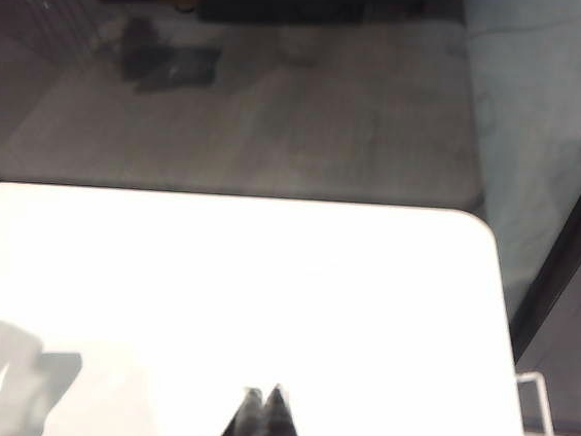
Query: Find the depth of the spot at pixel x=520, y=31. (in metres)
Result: About 0.408 m
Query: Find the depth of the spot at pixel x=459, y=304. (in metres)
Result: About 0.504 m
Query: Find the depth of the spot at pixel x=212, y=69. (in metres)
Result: About 0.492 m
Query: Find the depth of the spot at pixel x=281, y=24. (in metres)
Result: About 0.439 m
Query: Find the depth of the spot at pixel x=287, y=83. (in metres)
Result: About 0.490 m
